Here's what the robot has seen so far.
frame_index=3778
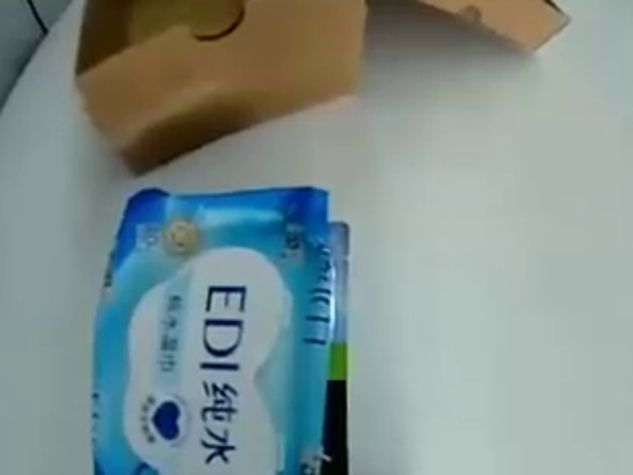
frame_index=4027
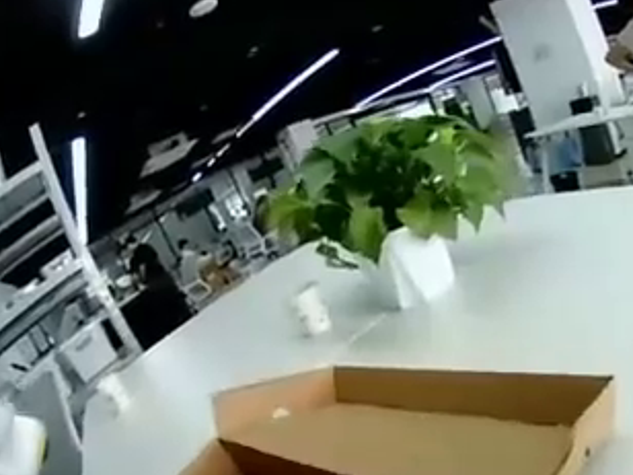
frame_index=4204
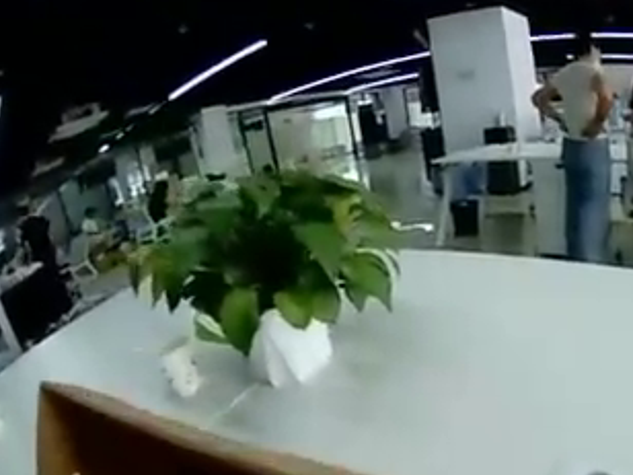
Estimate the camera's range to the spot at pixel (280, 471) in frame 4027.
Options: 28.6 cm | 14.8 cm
28.6 cm
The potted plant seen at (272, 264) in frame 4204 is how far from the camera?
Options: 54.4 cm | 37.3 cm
54.4 cm
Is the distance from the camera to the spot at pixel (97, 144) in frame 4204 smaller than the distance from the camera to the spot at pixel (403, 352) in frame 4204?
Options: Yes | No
No
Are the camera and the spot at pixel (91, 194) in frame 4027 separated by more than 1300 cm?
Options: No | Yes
No
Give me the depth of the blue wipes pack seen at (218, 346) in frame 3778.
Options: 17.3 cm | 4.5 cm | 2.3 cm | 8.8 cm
17.3 cm
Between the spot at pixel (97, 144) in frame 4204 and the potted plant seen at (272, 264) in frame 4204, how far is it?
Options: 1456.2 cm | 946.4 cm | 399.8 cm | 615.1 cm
615.1 cm
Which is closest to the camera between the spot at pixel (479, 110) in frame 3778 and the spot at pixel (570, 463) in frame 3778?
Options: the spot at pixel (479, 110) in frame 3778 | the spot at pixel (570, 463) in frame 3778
the spot at pixel (570, 463) in frame 3778
